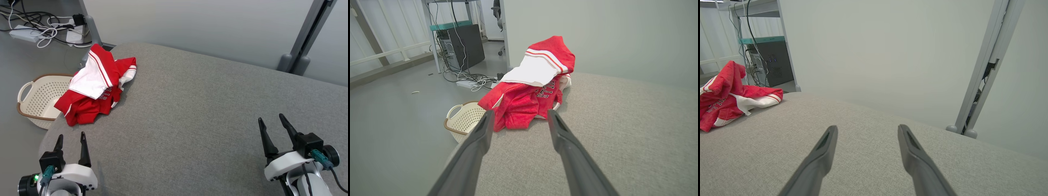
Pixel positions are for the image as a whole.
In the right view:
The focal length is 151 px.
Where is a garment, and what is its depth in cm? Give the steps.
Pixel: (716, 107)
Edge pixels: (712, 78), (730, 122)
Span in pixels = √((730 - 712)² + (122 - 78)²) = 48 px
Physical span ≈ 10.9 cm
Depth = focal length × physical span / span in pixels = 151 × 10.9 / 48 = 34.3 cm
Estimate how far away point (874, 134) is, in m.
0.308
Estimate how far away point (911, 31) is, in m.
0.510
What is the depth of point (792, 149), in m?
0.267
